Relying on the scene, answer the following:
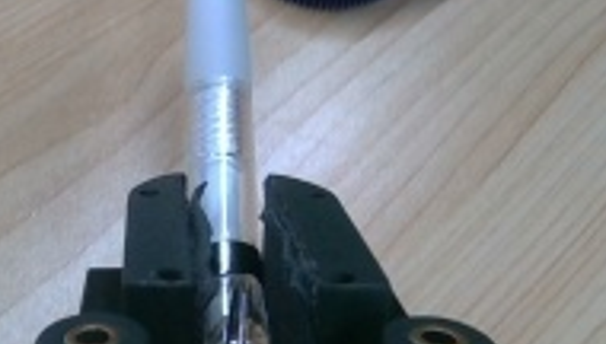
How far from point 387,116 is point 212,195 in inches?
3.04

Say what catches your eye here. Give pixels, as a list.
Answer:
- clear plastic pen (218, 68)

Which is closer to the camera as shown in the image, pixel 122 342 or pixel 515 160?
pixel 122 342

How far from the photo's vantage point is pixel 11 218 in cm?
13.8

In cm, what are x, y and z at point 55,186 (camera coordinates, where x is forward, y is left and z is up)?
(14.4, 5.3, -0.3)

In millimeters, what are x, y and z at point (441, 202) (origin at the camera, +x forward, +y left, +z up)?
(164, -30, -7)

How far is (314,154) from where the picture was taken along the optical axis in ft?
0.53

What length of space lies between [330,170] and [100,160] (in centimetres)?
5.2

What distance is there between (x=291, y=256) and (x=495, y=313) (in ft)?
0.25

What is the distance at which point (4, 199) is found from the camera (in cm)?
14.0

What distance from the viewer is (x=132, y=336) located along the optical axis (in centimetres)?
7.4

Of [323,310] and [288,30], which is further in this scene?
[288,30]

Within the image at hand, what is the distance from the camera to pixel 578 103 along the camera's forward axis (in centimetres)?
18.8

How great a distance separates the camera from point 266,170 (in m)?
0.16

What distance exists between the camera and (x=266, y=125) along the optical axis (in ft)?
0.54

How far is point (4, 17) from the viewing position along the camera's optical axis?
0.539 feet

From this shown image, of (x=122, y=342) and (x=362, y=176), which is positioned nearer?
(x=122, y=342)

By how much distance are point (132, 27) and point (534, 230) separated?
0.347 feet
